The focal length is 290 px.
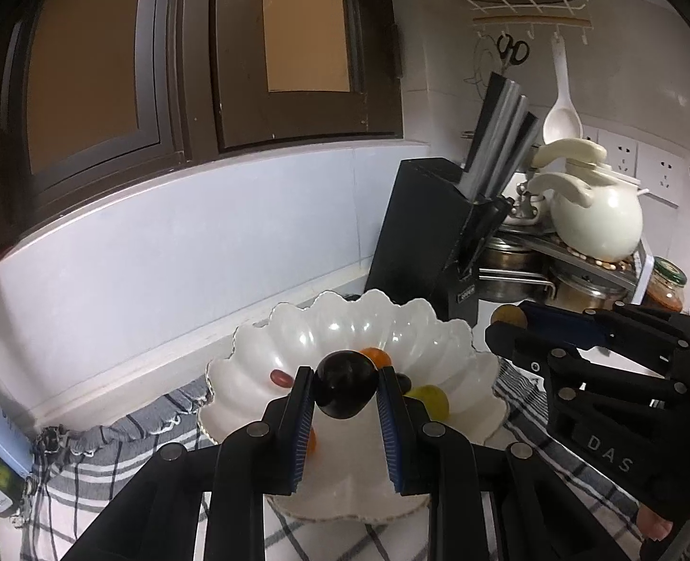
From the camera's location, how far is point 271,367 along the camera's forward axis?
1.047 feet

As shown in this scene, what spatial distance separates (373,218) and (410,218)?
0.139 metres

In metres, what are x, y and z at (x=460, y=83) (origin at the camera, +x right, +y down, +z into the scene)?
(0.229, -0.400, 0.456)

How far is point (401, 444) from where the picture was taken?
0.071m

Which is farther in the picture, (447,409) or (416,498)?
(447,409)

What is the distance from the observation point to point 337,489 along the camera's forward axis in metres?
0.200

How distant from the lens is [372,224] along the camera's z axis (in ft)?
1.539

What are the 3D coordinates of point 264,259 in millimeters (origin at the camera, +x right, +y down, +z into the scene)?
(-105, -28, 370)

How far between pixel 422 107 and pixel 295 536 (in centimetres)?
64.0

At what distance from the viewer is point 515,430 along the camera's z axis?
23.6 cm

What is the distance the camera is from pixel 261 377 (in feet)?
1.003

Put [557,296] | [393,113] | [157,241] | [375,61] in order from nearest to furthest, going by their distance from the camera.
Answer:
[157,241] < [557,296] < [375,61] < [393,113]

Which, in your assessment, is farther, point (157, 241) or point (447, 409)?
point (157, 241)

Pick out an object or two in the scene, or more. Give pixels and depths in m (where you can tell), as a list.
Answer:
- cloth [111, 443]
- dark plum [347, 389]: 0.106 m

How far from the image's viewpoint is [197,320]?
0.335 metres

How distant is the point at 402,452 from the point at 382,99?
1.825 ft

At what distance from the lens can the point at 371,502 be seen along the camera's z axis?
6.78 inches

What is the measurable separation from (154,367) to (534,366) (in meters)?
0.380
